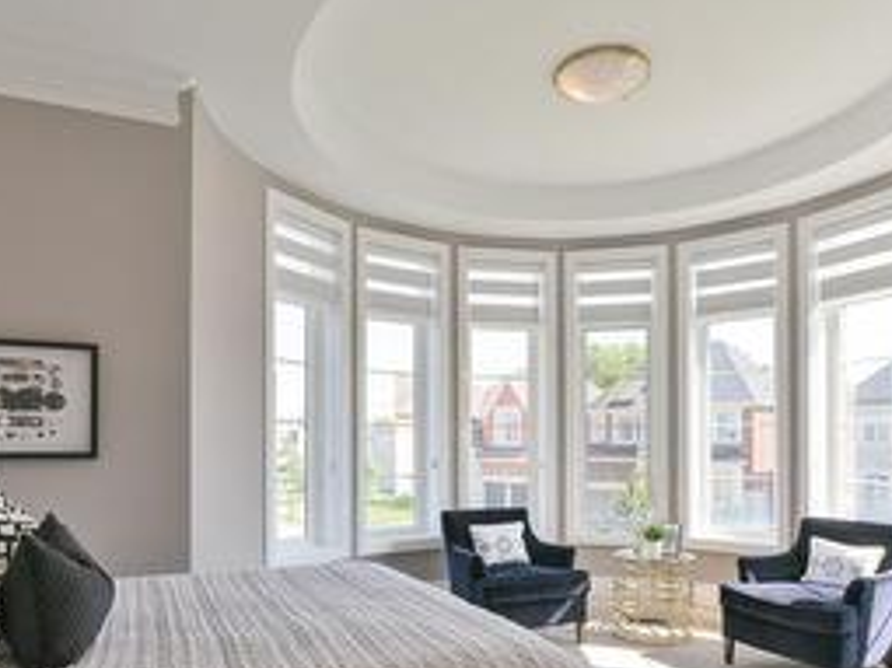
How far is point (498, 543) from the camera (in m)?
4.695
